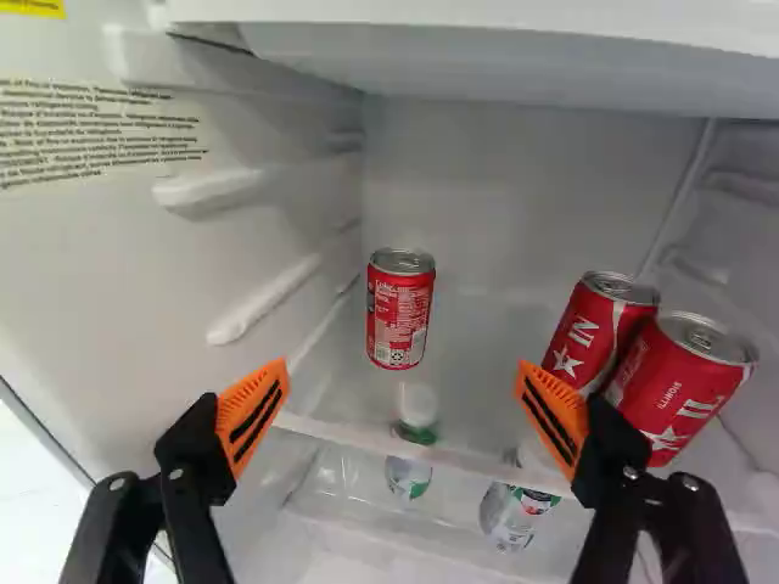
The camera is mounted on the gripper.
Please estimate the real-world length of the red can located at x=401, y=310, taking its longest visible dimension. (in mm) 109 millimeters
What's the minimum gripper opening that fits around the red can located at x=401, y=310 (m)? 0.06 meters
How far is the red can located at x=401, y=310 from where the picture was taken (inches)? 9 inches
